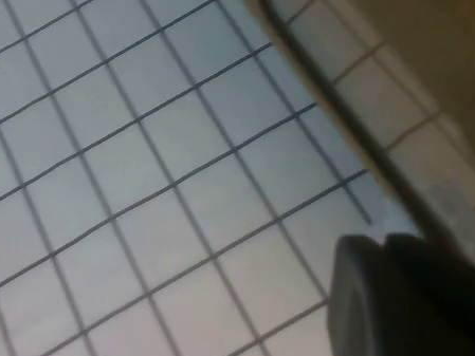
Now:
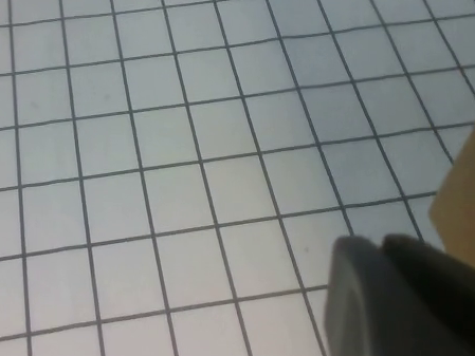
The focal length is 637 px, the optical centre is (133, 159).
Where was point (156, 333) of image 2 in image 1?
[133, 140]
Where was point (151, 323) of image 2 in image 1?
[127, 134]
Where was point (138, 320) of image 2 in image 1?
[114, 136]
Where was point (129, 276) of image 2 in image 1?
[93, 103]
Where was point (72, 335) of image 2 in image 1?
[61, 170]
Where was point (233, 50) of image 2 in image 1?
out of view
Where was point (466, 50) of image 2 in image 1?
out of view
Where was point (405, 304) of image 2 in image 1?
on the gripper
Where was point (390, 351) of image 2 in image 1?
on the gripper
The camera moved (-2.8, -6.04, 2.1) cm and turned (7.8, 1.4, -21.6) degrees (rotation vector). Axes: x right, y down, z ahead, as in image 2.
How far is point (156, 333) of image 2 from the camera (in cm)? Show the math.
In image 1: (133, 140)
Lens distortion: small
Without the rotation = (133, 140) rotated by (-7.8, -1.4, 21.6) degrees = (109, 223)
Disparity in y = 223 - 333 = -110 px
Pixels from centre = 223 - 159 = 64 px
Depth = (focal length * move down - pixels from centre * move ahead) / disparity = (637 * (-6.04) - 64 * 2.1) / (-110) = (-3847.48 - 134.4) / (-110) = -3981.88 / (-110) = 36.2 cm
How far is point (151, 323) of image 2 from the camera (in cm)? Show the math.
In image 1: (127, 134)
Lens distortion: small
Without the rotation = (127, 134) rotated by (-7.8, -1.4, 21.6) degrees = (105, 216)
Disparity in y = 216 - 323 = -107 px
Pixels from centre = 216 - 159 = 57 px
Depth = (focal length * move down - pixels from centre * move ahead) / disparity = (637 * (-6.04) - 57 * 2.1) / (-107) = (-3847.48 - 119.7) / (-107) = -3967.18 / (-107) = 37.1 cm
